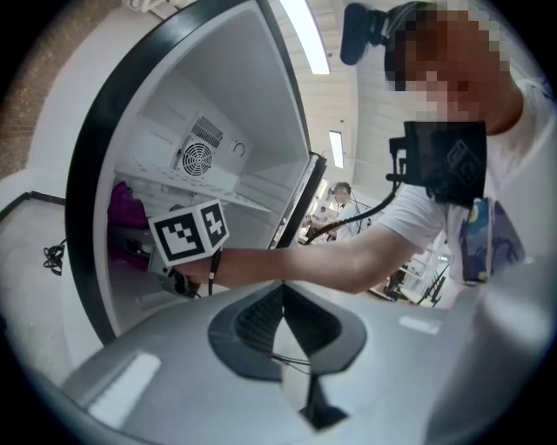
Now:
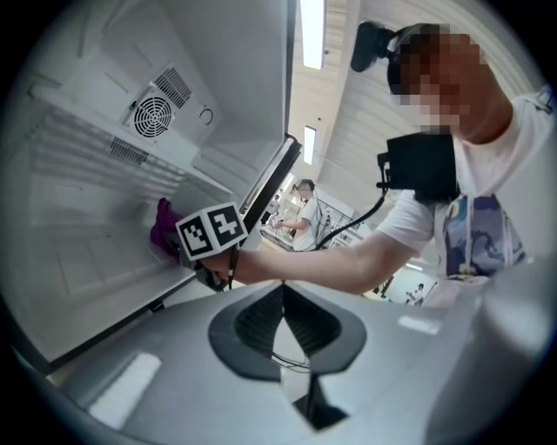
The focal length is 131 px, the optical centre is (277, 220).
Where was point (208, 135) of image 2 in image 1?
[244, 164]
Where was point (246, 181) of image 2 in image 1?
[282, 200]
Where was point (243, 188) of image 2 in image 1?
[280, 206]
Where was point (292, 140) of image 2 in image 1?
[317, 156]
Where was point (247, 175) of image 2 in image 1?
[282, 194]
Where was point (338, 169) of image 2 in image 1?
[371, 167]
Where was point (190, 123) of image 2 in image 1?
[227, 158]
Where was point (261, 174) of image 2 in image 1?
[294, 191]
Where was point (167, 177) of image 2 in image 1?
hidden
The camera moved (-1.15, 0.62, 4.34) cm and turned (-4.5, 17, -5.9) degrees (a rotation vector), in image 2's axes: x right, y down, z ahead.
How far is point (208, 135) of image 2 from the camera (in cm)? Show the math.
In image 1: (244, 164)
Lens distortion: too large to triangulate
Depth by eye ≈ 31.5 cm
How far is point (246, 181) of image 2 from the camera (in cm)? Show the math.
In image 1: (282, 200)
Lens distortion: small
Corrected for the turn = (282, 200) rotated by (4.5, -17, 5.9) degrees = (245, 187)
Parallax in y = 187 − 181 = 6 px, too small to triangulate
Depth by eye ≈ 32.4 cm
